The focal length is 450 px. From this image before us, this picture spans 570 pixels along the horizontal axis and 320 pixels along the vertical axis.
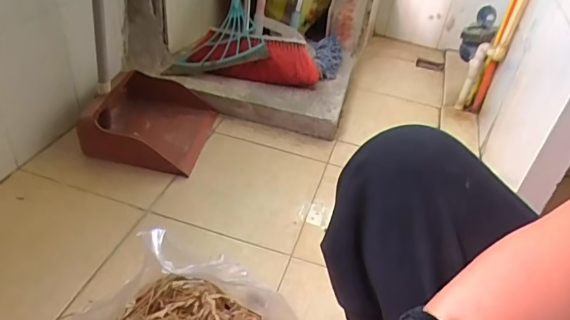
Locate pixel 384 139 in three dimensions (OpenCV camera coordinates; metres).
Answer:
(0.084, -0.017, 0.376)

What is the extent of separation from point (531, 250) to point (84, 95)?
1014mm

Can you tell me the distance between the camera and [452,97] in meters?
1.507

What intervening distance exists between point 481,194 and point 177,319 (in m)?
0.418

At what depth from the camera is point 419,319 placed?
0.269 metres

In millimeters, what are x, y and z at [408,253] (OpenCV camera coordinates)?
(94, 71, 342)

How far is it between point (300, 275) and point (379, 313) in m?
0.461

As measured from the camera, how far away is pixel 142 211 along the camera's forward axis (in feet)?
2.933

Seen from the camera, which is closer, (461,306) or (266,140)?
(461,306)

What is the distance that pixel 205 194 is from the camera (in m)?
0.948

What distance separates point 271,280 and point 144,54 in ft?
2.503

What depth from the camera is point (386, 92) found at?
4.705 feet

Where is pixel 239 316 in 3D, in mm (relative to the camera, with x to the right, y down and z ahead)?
(-61, 211, 608)

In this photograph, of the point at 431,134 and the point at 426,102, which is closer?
the point at 431,134

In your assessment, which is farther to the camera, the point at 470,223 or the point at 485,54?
the point at 485,54

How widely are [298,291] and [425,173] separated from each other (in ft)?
1.647

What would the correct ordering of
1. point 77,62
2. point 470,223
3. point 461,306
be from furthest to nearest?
point 77,62 > point 470,223 > point 461,306

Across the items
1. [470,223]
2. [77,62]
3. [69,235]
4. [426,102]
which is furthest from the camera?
[426,102]

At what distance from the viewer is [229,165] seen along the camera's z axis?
3.330ft

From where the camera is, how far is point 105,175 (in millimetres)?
946

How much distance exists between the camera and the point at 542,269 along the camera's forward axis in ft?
0.872

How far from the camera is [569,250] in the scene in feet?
0.881

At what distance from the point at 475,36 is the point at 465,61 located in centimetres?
8.6
